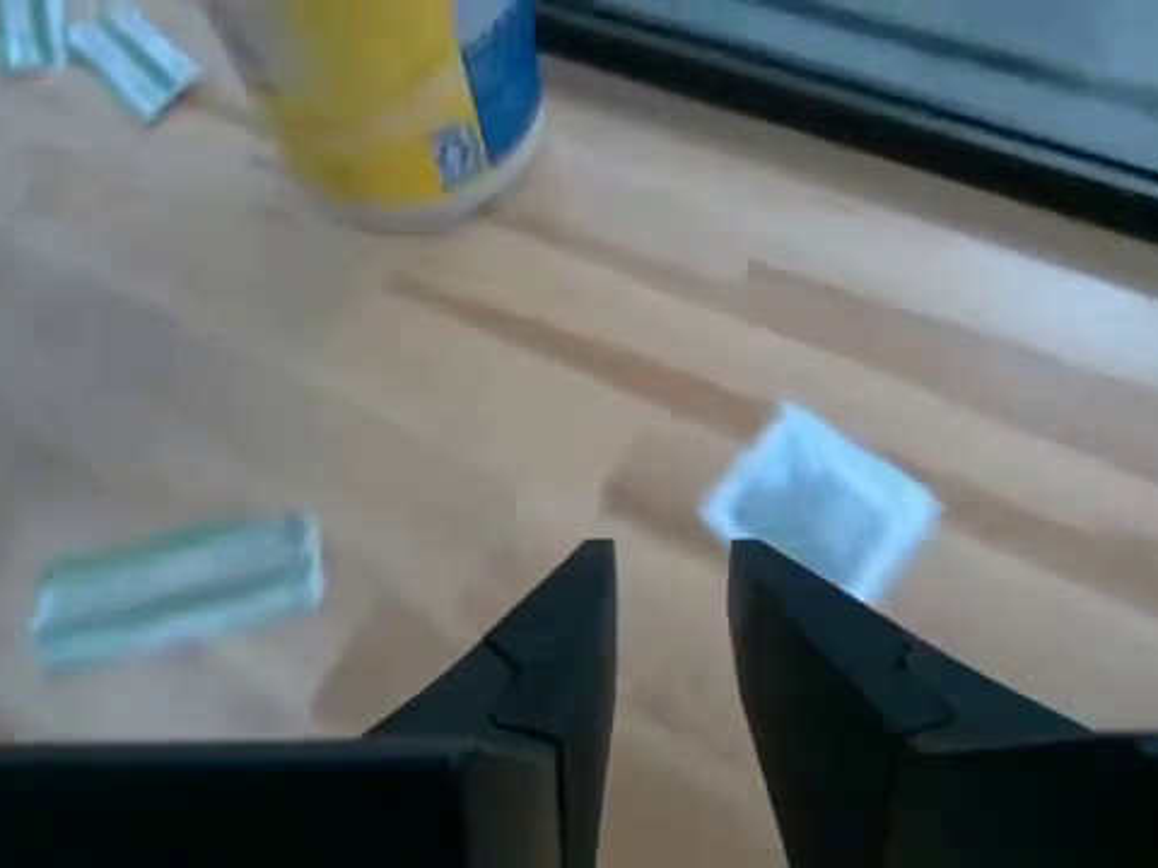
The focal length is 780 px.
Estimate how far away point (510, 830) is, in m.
0.044
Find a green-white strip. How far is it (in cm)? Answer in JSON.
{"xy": [203, 579], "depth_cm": 23.9}
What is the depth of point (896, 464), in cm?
25.1
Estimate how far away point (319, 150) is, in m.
0.271
